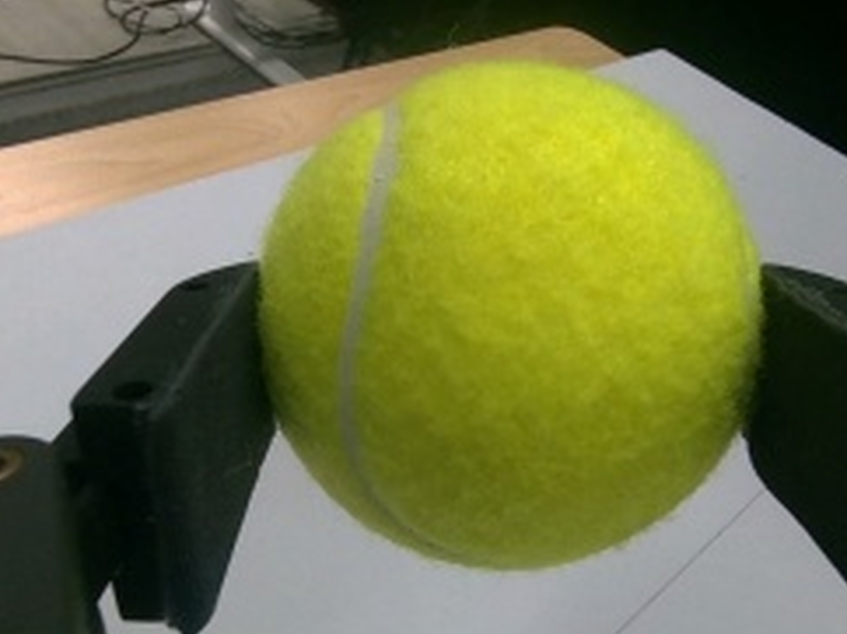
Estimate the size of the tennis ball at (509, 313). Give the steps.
Actual size ≈ 6.3 cm
Opposite edges: (509, 64), (509, 565)
Apparent size = 565 − 64 = 501 px
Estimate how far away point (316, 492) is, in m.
0.276
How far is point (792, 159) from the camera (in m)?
0.547
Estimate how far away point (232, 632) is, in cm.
23.5
